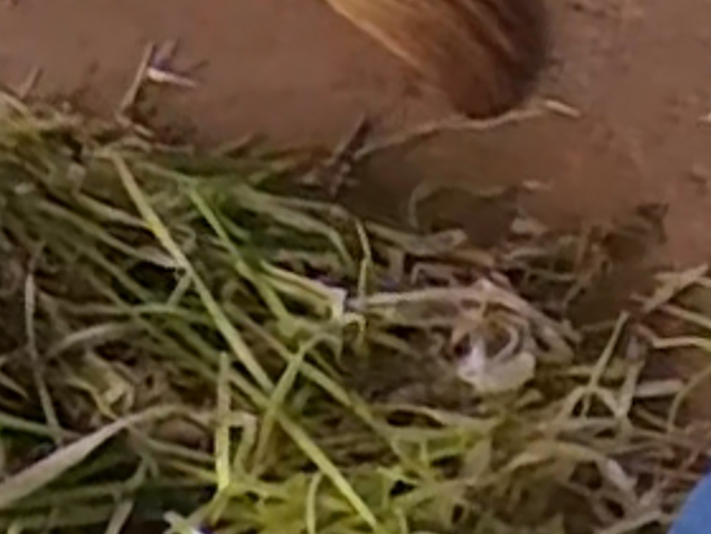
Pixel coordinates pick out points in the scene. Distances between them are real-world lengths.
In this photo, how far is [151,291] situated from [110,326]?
4.4 cm

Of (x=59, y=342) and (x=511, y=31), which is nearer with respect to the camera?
(x=59, y=342)

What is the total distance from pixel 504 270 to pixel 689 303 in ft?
0.441

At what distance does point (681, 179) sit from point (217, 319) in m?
0.428

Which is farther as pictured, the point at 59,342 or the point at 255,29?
the point at 255,29

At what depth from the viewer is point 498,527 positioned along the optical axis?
0.847 meters

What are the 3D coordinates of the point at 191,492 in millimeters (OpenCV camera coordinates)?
(-86, 118, 790)

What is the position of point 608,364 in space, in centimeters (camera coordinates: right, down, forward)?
(17.0, 6.6, 98.2)

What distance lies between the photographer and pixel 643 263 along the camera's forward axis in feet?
3.486

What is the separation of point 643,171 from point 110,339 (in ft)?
1.559

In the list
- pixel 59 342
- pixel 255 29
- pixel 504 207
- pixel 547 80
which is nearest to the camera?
pixel 59 342

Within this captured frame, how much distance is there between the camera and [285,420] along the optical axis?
0.845 metres

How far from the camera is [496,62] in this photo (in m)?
1.228

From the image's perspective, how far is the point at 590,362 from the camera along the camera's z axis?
988 millimetres

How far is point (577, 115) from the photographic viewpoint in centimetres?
120.6

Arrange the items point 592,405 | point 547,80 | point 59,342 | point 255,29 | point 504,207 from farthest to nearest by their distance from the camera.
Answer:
1. point 255,29
2. point 547,80
3. point 504,207
4. point 592,405
5. point 59,342

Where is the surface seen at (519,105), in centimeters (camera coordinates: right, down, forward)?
(13.6, -13.4, 121.2)

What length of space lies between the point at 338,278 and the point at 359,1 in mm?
421

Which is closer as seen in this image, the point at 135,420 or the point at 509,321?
the point at 135,420

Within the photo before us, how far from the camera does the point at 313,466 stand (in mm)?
823

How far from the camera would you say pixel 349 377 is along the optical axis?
90.3 centimetres

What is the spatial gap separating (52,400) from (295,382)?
14.1 centimetres

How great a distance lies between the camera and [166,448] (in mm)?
802
